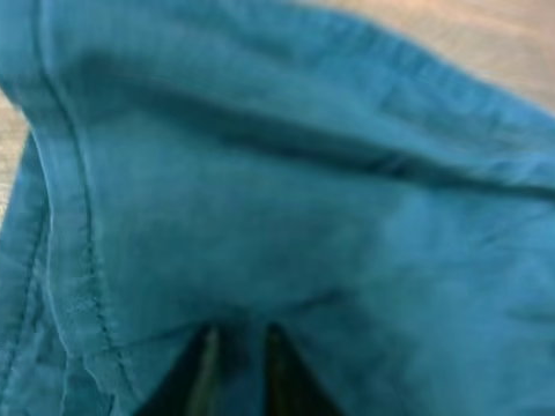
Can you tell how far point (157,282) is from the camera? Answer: About 12.3 cm.
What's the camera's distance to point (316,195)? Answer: Looks like 16.3 cm.
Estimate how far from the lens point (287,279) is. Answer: Point (287,279) sits about 14.7 cm away.
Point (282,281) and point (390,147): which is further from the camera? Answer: Point (390,147).
